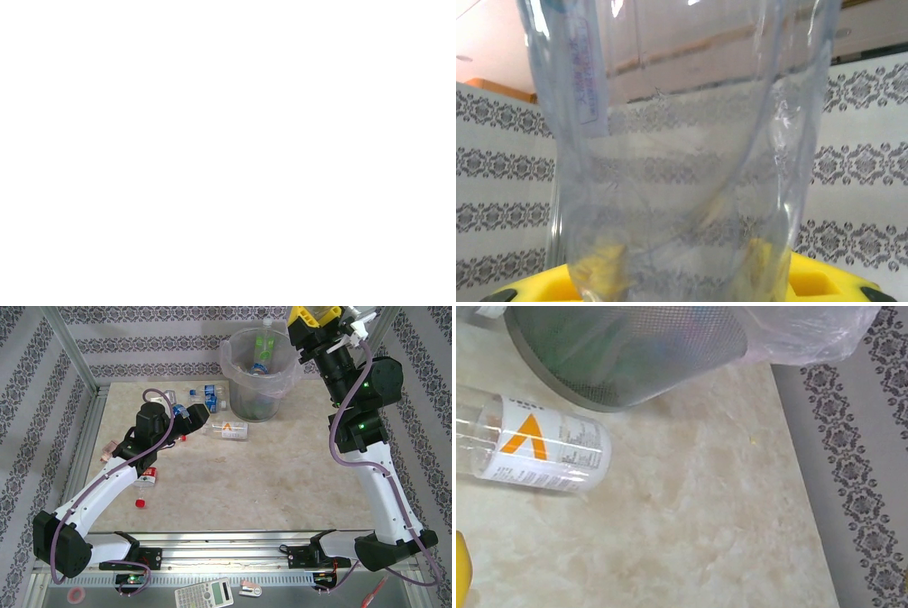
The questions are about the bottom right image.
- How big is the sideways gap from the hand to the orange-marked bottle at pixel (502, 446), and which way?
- left by 14 cm
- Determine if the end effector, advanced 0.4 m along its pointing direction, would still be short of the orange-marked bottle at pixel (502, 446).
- no
